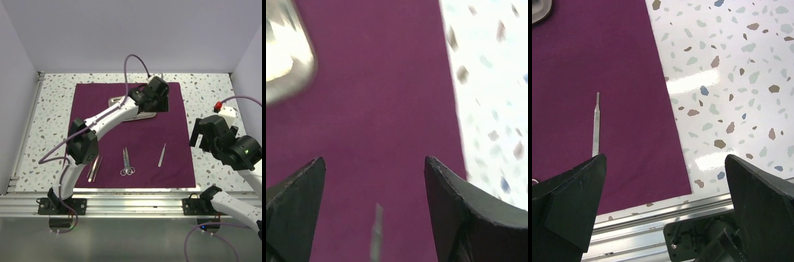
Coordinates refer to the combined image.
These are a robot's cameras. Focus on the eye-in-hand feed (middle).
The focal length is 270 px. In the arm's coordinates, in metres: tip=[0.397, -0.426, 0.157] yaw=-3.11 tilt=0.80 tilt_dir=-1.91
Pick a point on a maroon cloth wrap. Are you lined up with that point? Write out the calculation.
Maroon cloth wrap: at (371, 74)
Going straight down, the gripper lands at: (334, 127)
Gap right in the image ≈ 0.041 m
Gap up in the image ≈ 0.055 m
Image right, in the arm's axes = (cos(yaw), sin(yaw)) = (cos(-3.11), sin(-3.11)) = (-1.000, -0.032)
Image up, in the arm's axes = (-sin(yaw), cos(yaw)) = (0.032, -1.000)
Move = gap right × image right + gap up × image up = 0.041 × (-1.000, -0.032) + 0.055 × (0.032, -1.000) = (-0.039, -0.056) m
New position = tip + move = (0.397, -0.426) + (-0.039, -0.056) = (0.358, -0.482) m
Distance to move = √((-0.039)² + (-0.056)²) = 0.068 m
Lined up (within 0.02 m)? 0.068 ≥ 0.02, so no
